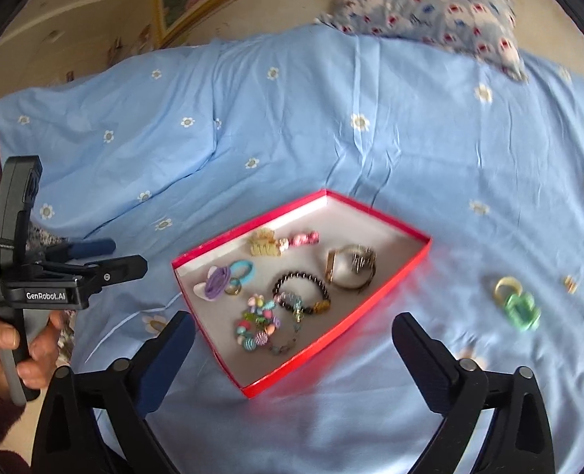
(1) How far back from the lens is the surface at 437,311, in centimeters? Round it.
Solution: 22 centimeters.
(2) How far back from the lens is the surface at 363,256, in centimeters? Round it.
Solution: 30 centimeters.
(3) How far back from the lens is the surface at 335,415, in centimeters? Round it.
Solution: 15 centimeters.
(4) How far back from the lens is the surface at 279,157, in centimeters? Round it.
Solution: 64 centimeters.
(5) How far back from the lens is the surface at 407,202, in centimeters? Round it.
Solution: 38 centimeters.
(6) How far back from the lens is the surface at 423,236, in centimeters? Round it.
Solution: 29 centimeters.
